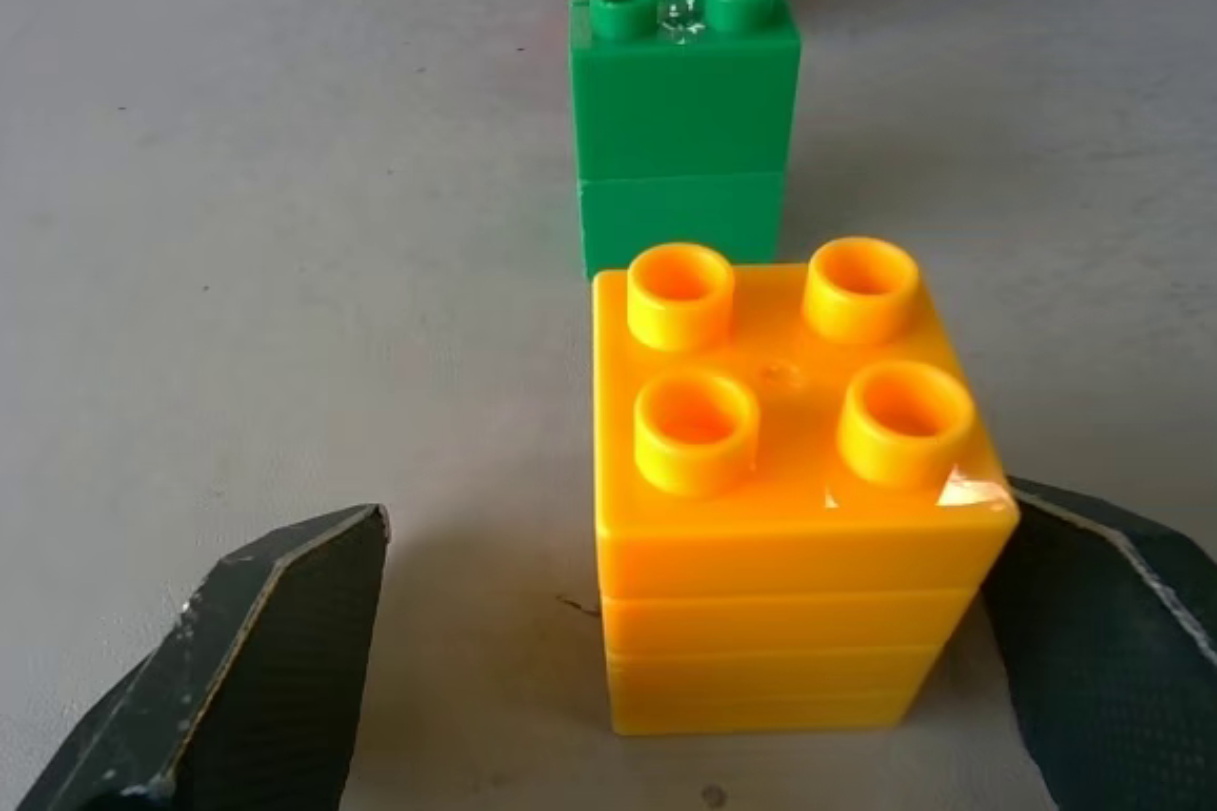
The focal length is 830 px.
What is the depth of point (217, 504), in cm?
10.8
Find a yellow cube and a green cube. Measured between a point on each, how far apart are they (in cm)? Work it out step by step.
Yellow cube: pixel (786, 498), depth ~ 6.5 cm
Green cube: pixel (685, 112), depth ~ 10.9 cm
Gap in the image plane ~ 5.0 cm
Depth gap = 10.9 - 6.5 = 4.4 cm
Distance = sqrt(gap in the image plane**2 + depth gap**2) = sqrt(5.0**2 + 4.4**2) = 6.7 cm
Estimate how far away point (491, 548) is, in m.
0.103
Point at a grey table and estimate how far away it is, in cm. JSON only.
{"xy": [241, 245], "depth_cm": 14.3}
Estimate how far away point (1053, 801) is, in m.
0.077
